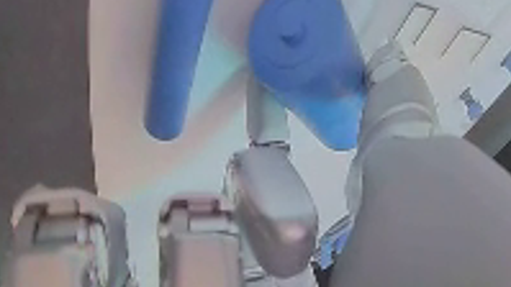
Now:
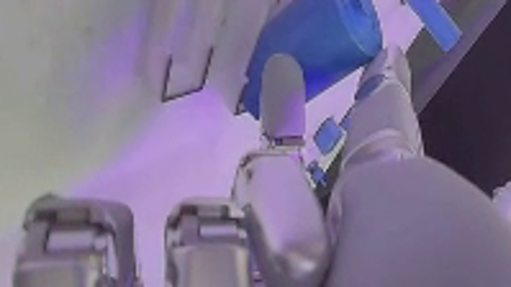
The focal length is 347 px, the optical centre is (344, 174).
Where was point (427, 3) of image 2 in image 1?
out of view
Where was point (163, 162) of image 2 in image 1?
[315, 154]
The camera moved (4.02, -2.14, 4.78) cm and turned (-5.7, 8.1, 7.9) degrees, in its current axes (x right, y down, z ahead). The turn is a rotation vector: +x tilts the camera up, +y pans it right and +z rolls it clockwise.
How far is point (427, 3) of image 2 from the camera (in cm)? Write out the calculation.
Match in image 1: out of view, so can't triangulate
Depth ≈ 20.5 cm
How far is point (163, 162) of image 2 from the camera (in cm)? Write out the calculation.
Match in image 1: (315, 154)
Lens distortion: too large to triangulate
Depth ≈ 15.9 cm
